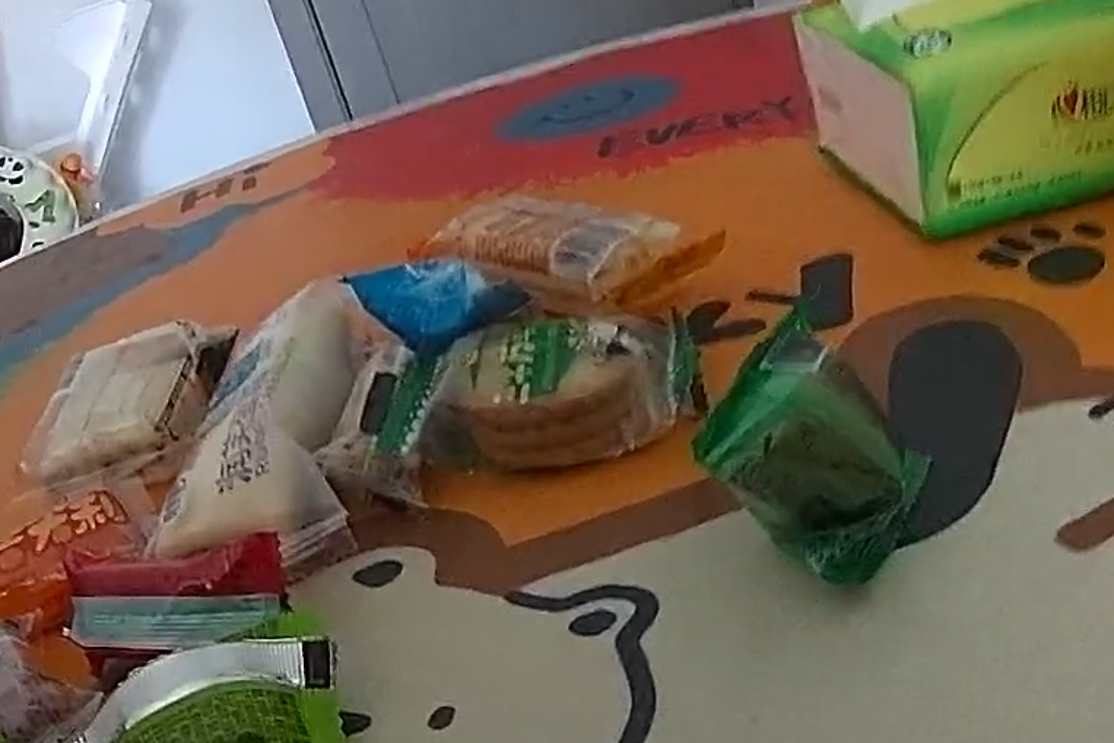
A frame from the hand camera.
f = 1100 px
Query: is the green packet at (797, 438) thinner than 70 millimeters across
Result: Yes.
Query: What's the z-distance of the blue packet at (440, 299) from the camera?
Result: 315 millimeters.
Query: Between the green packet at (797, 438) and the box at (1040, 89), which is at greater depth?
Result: The box.
